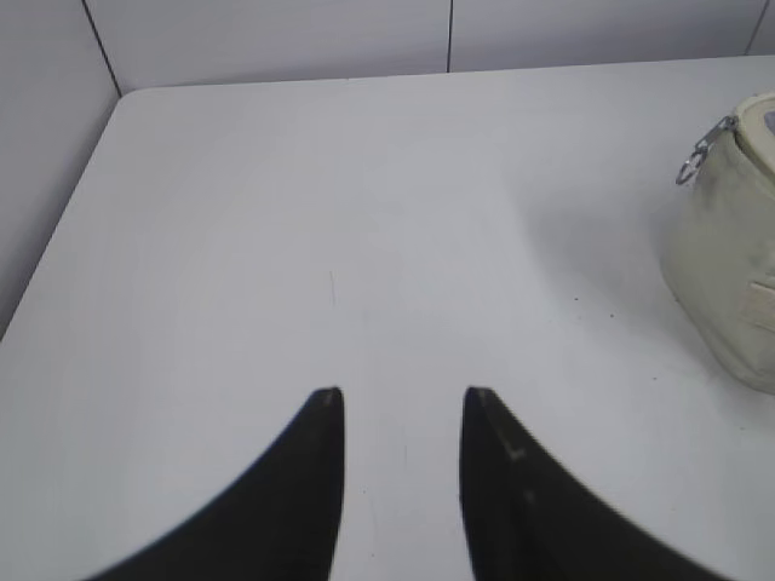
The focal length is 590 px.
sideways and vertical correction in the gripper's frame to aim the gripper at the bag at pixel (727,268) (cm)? 21.7 cm to the right / 6.3 cm down
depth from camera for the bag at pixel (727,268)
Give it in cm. ~39.2 cm
